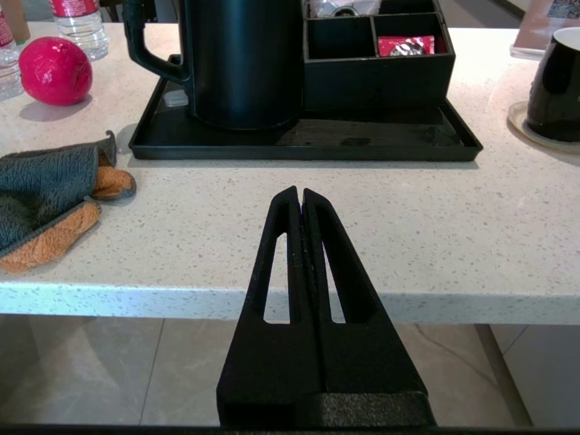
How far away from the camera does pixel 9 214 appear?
29.1 centimetres

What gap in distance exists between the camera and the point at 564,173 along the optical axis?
1.365ft

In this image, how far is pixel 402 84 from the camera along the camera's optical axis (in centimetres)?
45.7

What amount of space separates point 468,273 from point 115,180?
30.8 cm

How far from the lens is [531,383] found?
1032 mm

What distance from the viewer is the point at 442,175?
15.93 inches

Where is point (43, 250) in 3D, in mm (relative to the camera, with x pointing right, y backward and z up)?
(-188, -287, -25)

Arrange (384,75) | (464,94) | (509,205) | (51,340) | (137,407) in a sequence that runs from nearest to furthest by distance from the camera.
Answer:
(509,205) < (384,75) < (464,94) < (137,407) < (51,340)

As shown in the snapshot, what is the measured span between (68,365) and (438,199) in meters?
1.18

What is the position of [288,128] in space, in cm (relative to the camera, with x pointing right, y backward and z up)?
(-0.2, -45.3, 10.1)

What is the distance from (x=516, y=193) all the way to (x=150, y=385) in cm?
106.1

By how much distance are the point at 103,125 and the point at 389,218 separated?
1.110 feet

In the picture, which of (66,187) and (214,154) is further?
(214,154)

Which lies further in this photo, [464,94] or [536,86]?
[464,94]

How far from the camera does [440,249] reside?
12.91 inches

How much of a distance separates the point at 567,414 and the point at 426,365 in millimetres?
341

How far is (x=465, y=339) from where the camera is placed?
1228mm

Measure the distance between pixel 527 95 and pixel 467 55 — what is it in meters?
0.14

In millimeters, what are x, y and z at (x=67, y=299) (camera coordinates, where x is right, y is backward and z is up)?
(-171, -291, -63)

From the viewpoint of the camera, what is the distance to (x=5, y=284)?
283 mm

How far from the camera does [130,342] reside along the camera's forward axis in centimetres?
117.8

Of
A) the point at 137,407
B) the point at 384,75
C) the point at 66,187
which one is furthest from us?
the point at 137,407
